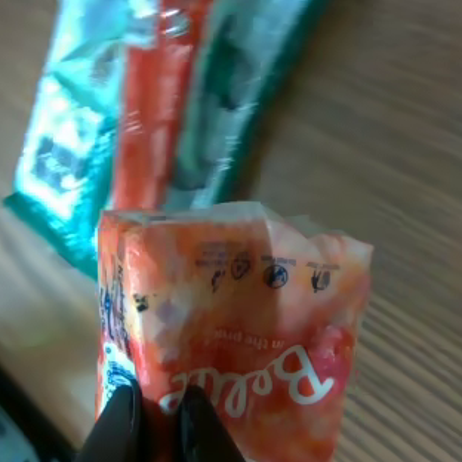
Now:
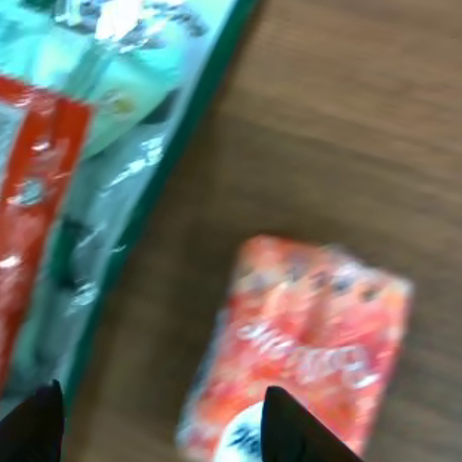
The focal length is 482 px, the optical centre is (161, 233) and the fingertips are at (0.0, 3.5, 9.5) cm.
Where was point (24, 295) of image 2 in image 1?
[179, 110]
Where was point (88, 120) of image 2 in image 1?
out of view
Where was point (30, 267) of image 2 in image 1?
[182, 87]
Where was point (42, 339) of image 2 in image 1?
[202, 147]
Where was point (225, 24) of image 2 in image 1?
out of view
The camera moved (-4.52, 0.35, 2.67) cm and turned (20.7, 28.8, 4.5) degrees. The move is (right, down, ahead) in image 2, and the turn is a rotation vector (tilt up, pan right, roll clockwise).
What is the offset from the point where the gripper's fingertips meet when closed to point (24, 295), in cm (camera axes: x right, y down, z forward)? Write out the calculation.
In image 1: (179, 110)
Lens distortion: small
With the camera's turn undone = (179, 110) rotated by (-20.7, -28.8, -4.5) degrees = (-84, 296)
Parallax in x = -84 - 24 = -108 px
Pixels from centre = -84 - 161 = -245 px
Depth = (focal length * move right - pixels from centre * move ahead) / parallax = (482 * (-4.52) - (-245) * 2.67) / (-108) = (-2178.64 - (-654.15)) / (-108) = -1524.49 / (-108) = 14.1 cm
Right of the camera = (x - centre x) * depth / focal length = (24 - 161) * 14.1 / 482 = -4.0 cm
Down from the camera = (y - centre y) * depth / focal length = (295 - 233) * 14.1 / 482 = 1.8 cm
Offset = (right, down, depth) - fingertips = (-4.0, 1.8, 14.1) - (0.0, 3.5, 9.5) = (-4.0, -1.7, 4.6) cm
Would the fingertips close on that exact spot? no
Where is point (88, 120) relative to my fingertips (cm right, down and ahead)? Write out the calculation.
In image 1: out of view, so can't triangulate
Depth by eye: about 13.2 cm
Right of the camera = (x - centre x) * depth / focal length = (88 - 161) * 13.2 / 482 = -2.0 cm
Down from the camera = (y - centre y) * depth / focal length = (120 - 233) * 13.2 / 482 = -3.1 cm
Offset = (right, down, depth) - fingertips = (-2.0, -3.1, 13.2) - (0.0, 3.5, 9.5) = (-2.0, -6.6, 3.7) cm
Would the fingertips close on that exact spot? no
